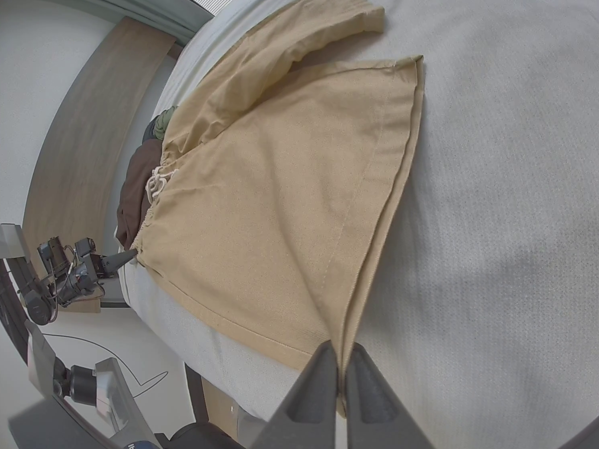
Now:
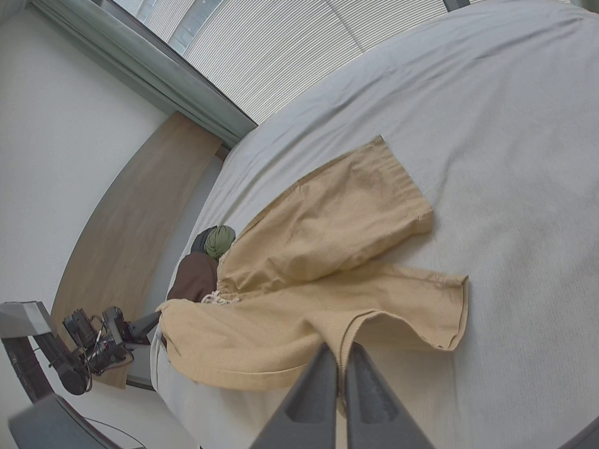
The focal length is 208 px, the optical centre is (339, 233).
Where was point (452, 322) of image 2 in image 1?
[402, 96]
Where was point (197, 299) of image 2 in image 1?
[145, 184]
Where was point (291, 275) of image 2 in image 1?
[228, 107]
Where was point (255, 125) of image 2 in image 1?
[212, 16]
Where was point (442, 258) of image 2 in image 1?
[392, 47]
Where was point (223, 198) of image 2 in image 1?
[175, 88]
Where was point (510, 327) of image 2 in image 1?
[478, 98]
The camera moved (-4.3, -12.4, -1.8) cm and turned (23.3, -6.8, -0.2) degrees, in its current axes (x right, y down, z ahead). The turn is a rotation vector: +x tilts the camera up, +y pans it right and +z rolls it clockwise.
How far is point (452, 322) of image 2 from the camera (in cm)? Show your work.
Match in image 1: (402, 96)
Lens distortion: too large to triangulate
Depth by eye ≈ 17.1 cm
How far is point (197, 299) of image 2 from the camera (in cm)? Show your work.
Match in image 1: (145, 184)
Lens distortion: too large to triangulate
Depth by eye ≈ 46.0 cm
